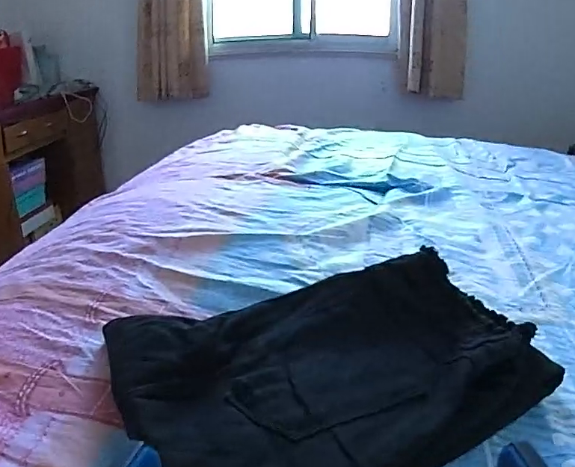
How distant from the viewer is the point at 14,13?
2134mm

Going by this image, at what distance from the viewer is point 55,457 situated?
0.25 metres

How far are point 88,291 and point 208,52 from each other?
6.930 ft

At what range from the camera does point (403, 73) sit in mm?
2086

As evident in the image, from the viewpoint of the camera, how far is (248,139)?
1.28 meters

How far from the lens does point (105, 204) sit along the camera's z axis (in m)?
0.69

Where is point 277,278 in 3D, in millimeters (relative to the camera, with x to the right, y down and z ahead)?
(-10, 47, 484)

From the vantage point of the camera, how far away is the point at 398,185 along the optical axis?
824mm

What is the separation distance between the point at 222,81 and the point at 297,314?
2157 millimetres

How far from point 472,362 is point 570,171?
1.10 m

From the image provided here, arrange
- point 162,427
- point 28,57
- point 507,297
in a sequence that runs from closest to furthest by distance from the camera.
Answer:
point 162,427, point 507,297, point 28,57

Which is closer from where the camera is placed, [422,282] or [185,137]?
[422,282]

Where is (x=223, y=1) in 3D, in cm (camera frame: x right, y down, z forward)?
(-35.9, -128.0, 225.7)

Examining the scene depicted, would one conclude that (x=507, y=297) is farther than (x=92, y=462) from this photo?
Yes

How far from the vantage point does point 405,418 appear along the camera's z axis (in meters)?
0.25

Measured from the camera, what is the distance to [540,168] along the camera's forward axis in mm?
1102

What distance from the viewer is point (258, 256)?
1.714 ft

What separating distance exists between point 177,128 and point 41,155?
28.91 inches

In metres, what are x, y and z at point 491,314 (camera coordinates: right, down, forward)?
(0.168, 0.063, 0.346)

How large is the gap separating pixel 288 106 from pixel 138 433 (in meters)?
2.20

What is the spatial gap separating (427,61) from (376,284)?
1945 millimetres

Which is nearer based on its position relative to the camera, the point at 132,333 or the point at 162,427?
the point at 162,427

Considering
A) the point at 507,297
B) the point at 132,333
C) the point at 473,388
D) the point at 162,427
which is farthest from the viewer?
the point at 507,297
